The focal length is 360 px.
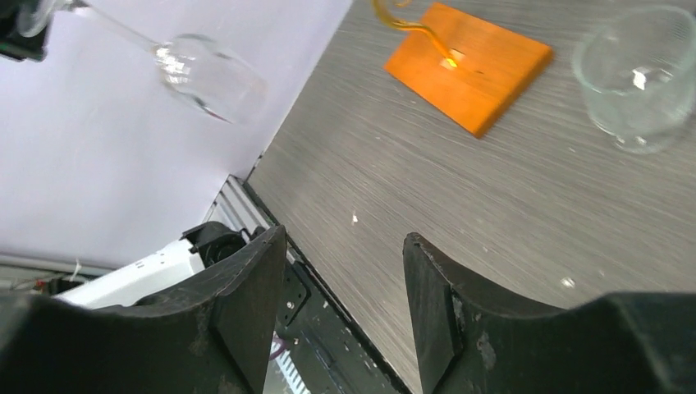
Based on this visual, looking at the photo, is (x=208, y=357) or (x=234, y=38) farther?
(x=234, y=38)

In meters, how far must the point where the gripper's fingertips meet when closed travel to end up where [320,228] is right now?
0.41

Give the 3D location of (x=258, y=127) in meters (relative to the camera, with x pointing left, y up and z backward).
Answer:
(0.207, 0.160, -0.806)

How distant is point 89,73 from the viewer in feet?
1.93

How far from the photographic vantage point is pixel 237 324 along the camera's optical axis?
8.7 centimetres

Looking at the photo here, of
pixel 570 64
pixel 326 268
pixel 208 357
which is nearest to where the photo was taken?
pixel 208 357

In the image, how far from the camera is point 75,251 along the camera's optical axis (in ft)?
2.30

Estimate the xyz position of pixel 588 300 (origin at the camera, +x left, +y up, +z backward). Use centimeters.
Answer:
(-20.6, -8.8, -30.5)

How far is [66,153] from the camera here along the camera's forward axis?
0.62 meters

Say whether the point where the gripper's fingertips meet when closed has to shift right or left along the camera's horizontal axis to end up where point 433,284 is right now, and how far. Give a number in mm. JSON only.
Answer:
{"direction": "right", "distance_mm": 26}

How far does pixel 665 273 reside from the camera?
0.28 metres

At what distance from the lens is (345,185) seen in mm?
552

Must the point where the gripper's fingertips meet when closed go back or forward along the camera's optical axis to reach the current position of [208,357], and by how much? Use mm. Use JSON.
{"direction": "back", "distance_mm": 79}

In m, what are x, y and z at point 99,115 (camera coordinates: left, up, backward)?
(0.443, 0.146, -0.621)

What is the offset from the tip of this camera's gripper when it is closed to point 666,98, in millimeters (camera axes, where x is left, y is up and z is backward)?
(-222, 85, -94)

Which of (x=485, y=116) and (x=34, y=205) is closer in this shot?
(x=485, y=116)

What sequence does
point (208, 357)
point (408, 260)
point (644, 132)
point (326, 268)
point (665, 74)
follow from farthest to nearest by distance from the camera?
point (326, 268) > point (644, 132) > point (665, 74) > point (408, 260) > point (208, 357)

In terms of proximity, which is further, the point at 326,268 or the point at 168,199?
the point at 168,199

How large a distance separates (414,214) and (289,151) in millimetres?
330

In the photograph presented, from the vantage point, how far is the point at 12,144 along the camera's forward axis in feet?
1.88

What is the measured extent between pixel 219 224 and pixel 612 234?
1.607 ft

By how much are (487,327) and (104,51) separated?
730 mm

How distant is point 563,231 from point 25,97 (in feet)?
2.54

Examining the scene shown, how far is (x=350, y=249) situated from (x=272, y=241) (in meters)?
0.38

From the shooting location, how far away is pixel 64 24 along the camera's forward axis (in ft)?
1.78

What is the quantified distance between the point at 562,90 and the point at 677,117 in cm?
12.4

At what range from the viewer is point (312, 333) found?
50.2 cm
